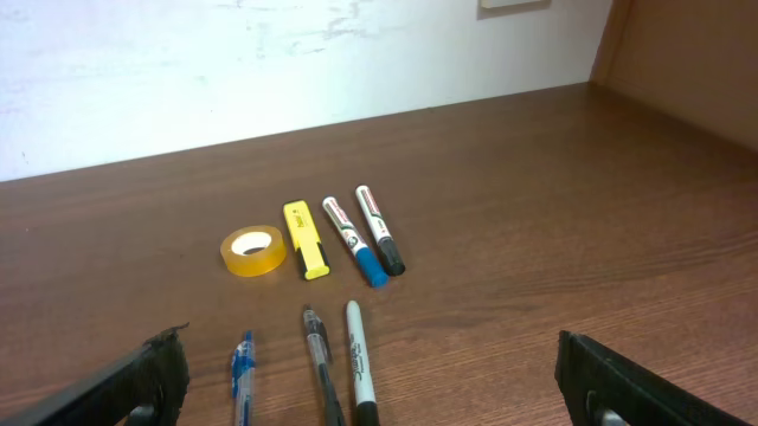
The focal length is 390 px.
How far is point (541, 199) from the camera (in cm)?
41.1
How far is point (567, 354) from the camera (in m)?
0.091
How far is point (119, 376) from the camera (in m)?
0.070
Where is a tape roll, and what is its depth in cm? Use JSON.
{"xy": [254, 238], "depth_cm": 37.1}
